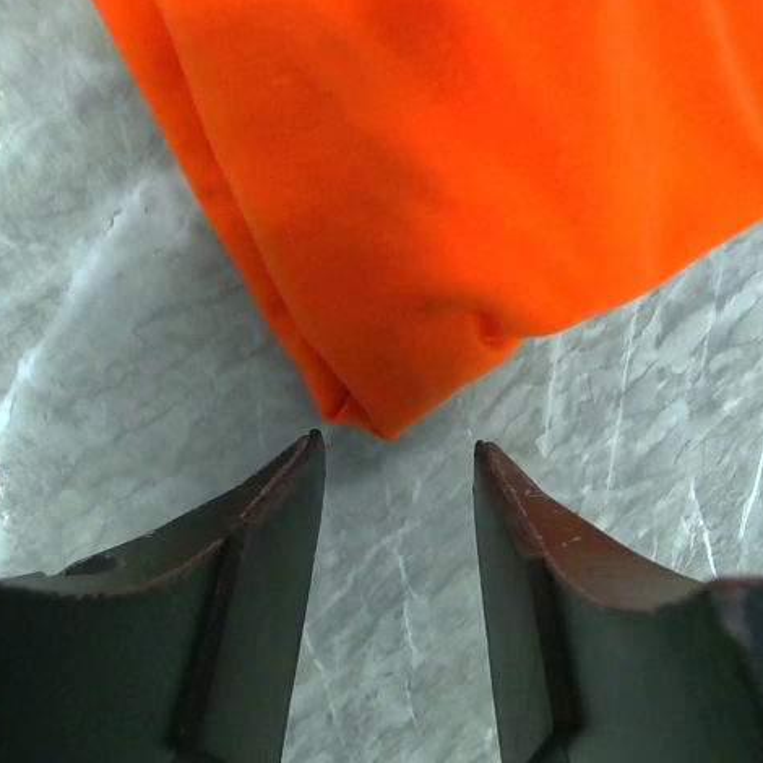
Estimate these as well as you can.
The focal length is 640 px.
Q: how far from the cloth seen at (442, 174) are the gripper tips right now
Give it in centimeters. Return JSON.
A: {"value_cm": 6.3}
